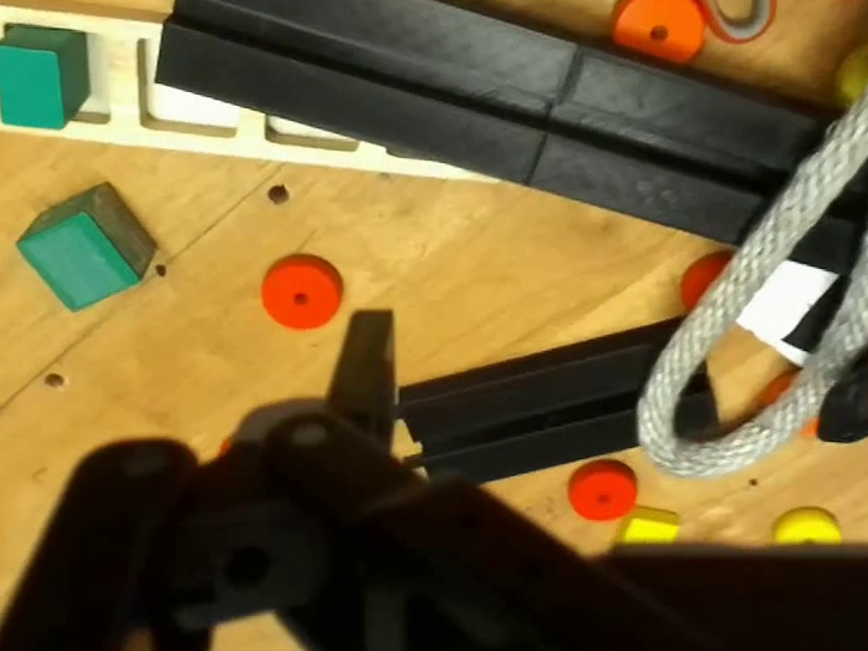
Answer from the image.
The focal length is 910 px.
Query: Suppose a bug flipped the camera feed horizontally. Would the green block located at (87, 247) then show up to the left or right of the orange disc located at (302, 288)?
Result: Right.
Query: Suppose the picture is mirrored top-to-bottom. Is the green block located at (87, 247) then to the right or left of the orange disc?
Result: Left.
